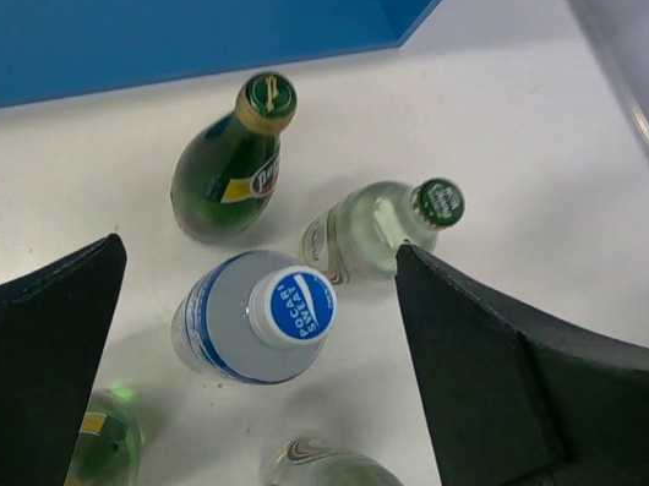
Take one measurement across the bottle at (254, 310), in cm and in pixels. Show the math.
Actual size ≈ 5.9 cm
Opposite edges: (238, 381), (269, 251)
Size in pixels = √((269 - 238)² + (381 - 251)²) = 134 px
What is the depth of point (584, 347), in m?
0.072
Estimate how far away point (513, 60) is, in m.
0.552
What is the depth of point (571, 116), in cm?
55.2
